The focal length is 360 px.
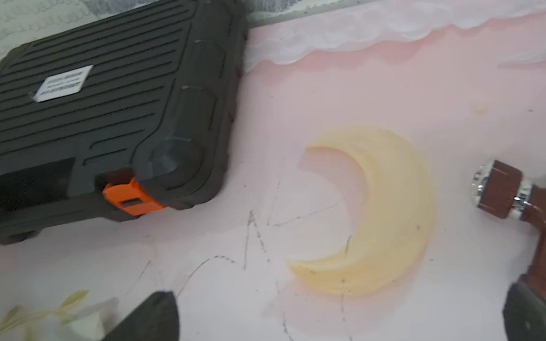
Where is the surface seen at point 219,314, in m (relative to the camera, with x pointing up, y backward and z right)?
(-0.109, -0.340, -0.040)

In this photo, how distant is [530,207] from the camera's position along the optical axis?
0.771 ft

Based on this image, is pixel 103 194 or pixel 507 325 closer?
pixel 507 325

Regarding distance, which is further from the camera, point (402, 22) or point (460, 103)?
point (402, 22)

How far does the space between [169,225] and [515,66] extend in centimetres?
38.3

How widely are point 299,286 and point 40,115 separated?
1.158 feet

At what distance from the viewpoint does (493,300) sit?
0.25 m

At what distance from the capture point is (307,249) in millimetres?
328

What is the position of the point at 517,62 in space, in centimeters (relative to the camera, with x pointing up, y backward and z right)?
(9.9, -31.2, 24.5)

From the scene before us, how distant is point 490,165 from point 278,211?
194 mm

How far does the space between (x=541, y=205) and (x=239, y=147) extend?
0.971 feet

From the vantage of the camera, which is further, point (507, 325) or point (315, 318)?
point (315, 318)

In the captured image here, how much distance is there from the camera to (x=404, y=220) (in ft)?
0.98

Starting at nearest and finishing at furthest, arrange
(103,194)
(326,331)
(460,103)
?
(326,331)
(460,103)
(103,194)

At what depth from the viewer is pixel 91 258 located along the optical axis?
435mm

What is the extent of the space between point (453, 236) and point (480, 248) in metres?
0.02

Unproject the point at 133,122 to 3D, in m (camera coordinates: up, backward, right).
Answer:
(0.048, -0.384, -0.133)

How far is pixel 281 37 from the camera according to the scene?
1.574 feet

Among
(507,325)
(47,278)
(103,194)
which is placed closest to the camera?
(507,325)

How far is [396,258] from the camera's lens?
29.0 centimetres

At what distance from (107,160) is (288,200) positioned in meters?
0.17

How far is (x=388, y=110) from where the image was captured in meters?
0.35

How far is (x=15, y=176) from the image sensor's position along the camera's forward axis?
447 mm
